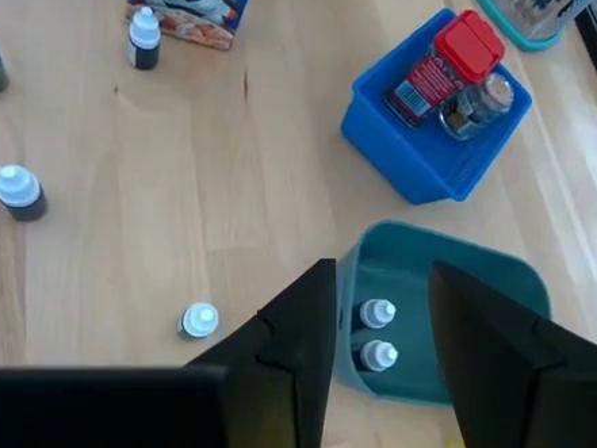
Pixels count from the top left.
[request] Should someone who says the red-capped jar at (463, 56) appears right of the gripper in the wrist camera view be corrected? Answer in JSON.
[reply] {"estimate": "no"}
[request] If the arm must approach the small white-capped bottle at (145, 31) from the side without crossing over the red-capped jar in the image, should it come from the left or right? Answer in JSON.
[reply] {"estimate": "left"}
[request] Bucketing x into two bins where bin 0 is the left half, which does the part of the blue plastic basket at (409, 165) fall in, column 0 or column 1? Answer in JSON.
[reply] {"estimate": "column 1"}
